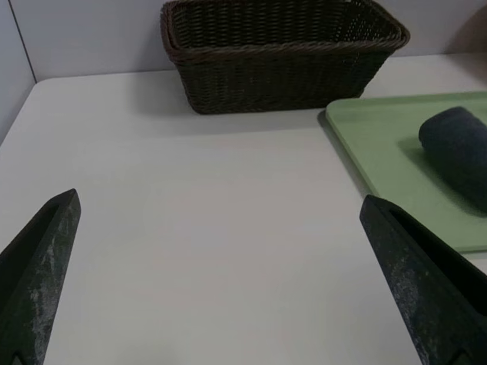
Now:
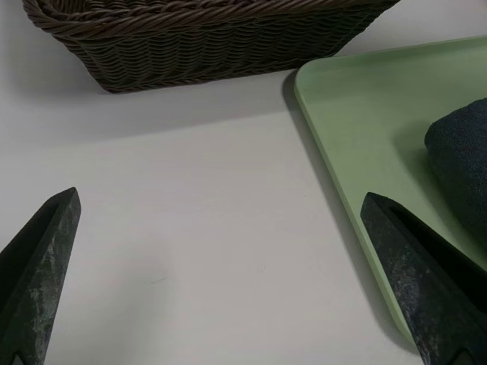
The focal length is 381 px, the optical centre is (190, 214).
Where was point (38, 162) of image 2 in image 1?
[150, 144]
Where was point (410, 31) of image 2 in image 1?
[416, 92]
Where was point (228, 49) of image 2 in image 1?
[280, 84]
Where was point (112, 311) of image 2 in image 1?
[192, 216]
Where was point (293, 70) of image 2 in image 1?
[325, 106]
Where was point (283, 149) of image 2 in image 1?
[317, 146]
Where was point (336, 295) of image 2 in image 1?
[353, 220]
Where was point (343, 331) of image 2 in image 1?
[357, 238]
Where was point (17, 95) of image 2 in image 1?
[139, 114]
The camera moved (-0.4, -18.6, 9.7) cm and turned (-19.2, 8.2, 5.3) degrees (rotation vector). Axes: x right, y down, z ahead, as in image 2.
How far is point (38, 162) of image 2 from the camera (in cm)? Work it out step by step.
Match in image 1: (150, 144)
Lens distortion: small
Corrected for the turn = (150, 144) rotated by (19.2, -8.2, -5.3) degrees = (70, 1)
Disparity in y = 1 - 162 = -161 px
Pixels from centre = 1 - 214 = -213 px
Depth = (focal length * move down - pixels from centre * move ahead) / disparity = (381 * (-18.6) - (-213) * 9.7) / (-161) = (-7086.6 - (-2066.1)) / (-161) = -5020.5 / (-161) = 31.2 cm
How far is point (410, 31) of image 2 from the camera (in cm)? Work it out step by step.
Match in image 1: (416, 92)
Lens distortion: small
Corrected for the turn = (416, 92) rotated by (19.2, -8.2, -5.3) degrees = (363, -77)
Disparity in y = -77 - 31 = -108 px
Pixels from centre = -77 - 214 = -291 px
Depth = (focal length * move down - pixels from centre * move ahead) / disparity = (381 * (-18.6) - (-291) * 9.7) / (-108) = (-7086.6 - (-2822.7)) / (-108) = -4263.9 / (-108) = 39.5 cm
